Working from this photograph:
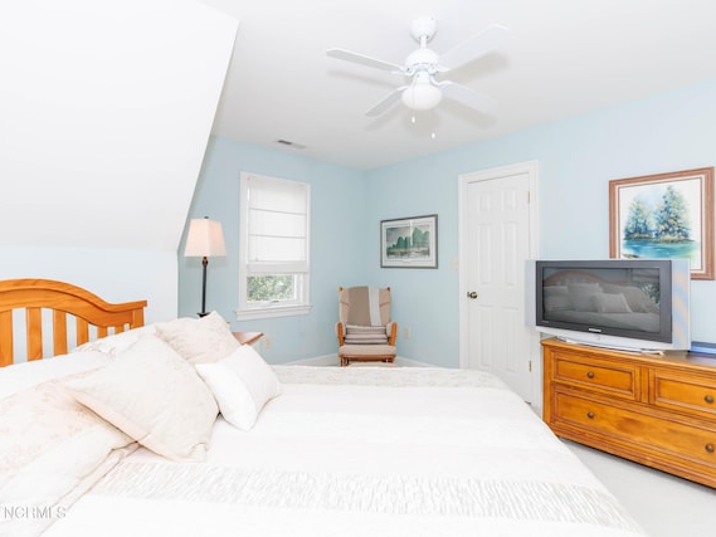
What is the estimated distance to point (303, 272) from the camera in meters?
4.47

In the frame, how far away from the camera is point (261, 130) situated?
139 inches

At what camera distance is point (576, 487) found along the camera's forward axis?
1.10 meters

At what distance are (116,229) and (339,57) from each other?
5.10 ft

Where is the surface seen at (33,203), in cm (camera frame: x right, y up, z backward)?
(-153, 31, -181)

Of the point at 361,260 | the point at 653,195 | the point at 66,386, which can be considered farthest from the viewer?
the point at 361,260

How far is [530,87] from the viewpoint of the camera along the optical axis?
2676mm

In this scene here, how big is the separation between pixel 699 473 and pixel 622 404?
0.47 meters

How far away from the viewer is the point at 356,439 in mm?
1391

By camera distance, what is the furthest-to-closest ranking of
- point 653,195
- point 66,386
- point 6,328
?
point 653,195 → point 6,328 → point 66,386

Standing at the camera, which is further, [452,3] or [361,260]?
[361,260]

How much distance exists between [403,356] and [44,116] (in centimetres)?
393

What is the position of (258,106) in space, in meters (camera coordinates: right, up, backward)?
(-0.78, 1.27, -3.00)

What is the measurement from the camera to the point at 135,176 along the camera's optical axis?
2.08 m

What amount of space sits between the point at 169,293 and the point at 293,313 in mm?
1925

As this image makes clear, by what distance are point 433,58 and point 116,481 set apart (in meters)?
2.03

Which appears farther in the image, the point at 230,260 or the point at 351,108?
the point at 230,260

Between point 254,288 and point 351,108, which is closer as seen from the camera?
point 351,108

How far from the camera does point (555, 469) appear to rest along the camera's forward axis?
1.19 metres

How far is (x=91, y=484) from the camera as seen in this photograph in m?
1.10

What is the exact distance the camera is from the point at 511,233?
3649mm

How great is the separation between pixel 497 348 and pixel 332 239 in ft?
7.44

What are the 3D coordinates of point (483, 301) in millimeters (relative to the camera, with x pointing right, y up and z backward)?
(1266, -328, -3867)
